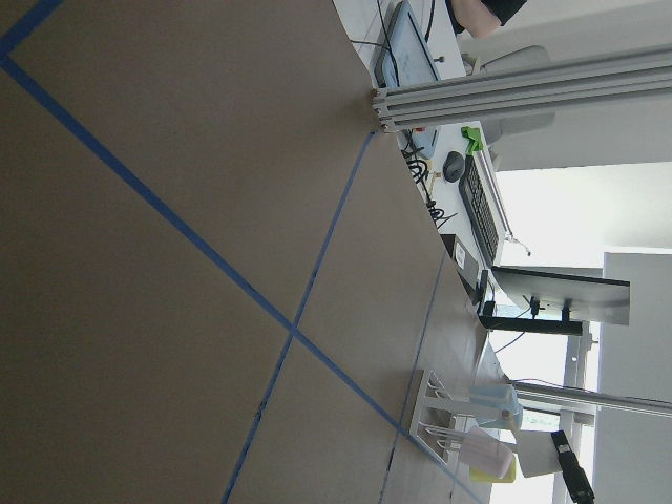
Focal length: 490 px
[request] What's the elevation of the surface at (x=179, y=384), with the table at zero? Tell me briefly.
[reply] It's 0 mm up.
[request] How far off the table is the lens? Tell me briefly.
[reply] The camera is at 362 mm.
